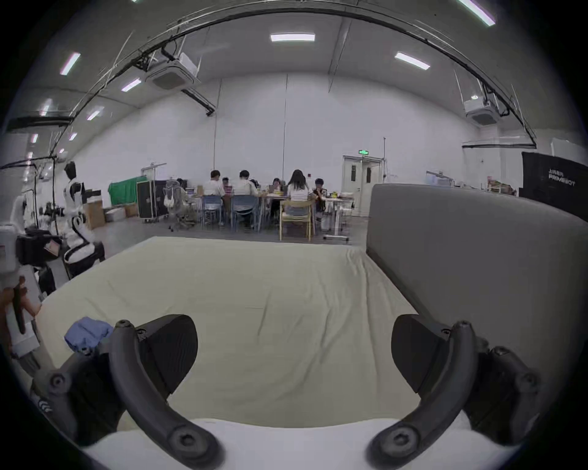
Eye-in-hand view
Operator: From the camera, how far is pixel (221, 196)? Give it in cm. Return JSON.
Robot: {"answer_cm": 343.0}
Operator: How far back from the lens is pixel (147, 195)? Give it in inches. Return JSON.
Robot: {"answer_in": 154.7}
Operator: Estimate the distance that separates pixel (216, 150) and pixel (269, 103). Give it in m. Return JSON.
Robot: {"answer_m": 2.584}
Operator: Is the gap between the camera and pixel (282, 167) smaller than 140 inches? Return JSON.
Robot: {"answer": false}
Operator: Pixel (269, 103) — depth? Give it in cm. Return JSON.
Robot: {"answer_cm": 504.6}
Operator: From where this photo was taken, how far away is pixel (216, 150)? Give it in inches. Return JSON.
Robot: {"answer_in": 217.6}
